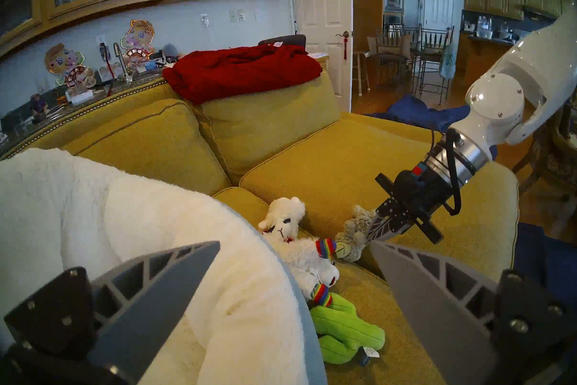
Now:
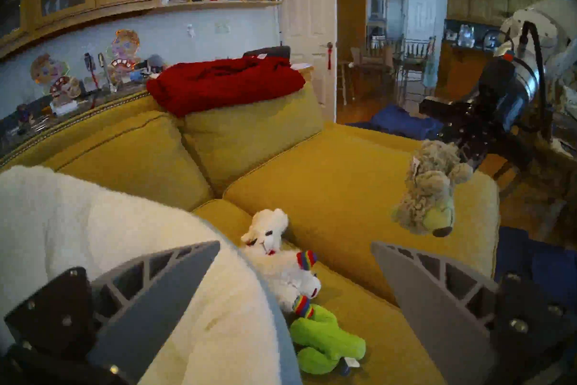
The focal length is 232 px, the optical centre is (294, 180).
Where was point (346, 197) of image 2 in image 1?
[364, 187]
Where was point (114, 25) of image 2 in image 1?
[128, 15]
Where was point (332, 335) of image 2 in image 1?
[351, 324]
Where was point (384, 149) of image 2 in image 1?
[402, 139]
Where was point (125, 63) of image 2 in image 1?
[141, 52]
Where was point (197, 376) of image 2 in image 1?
[218, 362]
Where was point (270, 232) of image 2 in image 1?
[288, 220]
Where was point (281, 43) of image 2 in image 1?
[296, 32]
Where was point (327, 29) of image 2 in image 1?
[343, 18]
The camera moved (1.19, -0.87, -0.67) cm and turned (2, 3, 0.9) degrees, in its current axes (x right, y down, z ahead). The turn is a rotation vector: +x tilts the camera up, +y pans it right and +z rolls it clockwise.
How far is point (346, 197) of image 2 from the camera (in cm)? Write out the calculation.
Match in image 1: (364, 187)
Lens distortion: small
With the camera's turn undone = (364, 187) rotated by (-2, -3, -0.9) degrees = (351, 194)
Disparity in x = 351 − 346 = 5 px, too small to triangulate
Depth ≈ 59.5 cm
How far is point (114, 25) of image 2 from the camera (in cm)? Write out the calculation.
Match in image 1: (128, 15)
Lens distortion: too large to triangulate
Depth ≈ 138.7 cm
